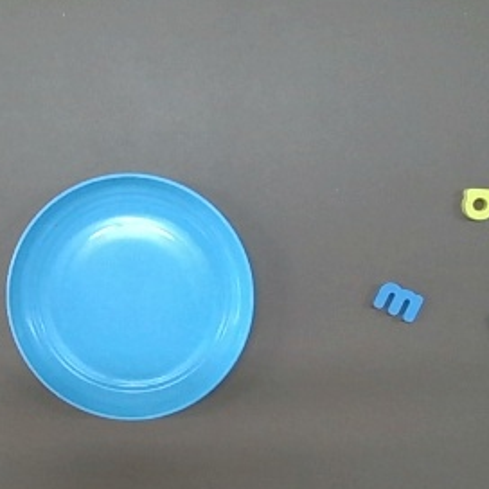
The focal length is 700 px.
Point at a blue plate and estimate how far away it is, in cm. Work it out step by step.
Location: (130, 275)
Edge pixels: (8, 297), (252, 297)
Apparent size = 252 - 8 = 244 px
Physical size ~ 19.5 cm
Distance = focal length * physical size / apparent size = 700 * 19.5 / 244 = 55.9 cm
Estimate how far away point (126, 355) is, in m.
0.576
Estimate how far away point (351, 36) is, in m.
0.548
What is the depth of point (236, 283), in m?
0.557
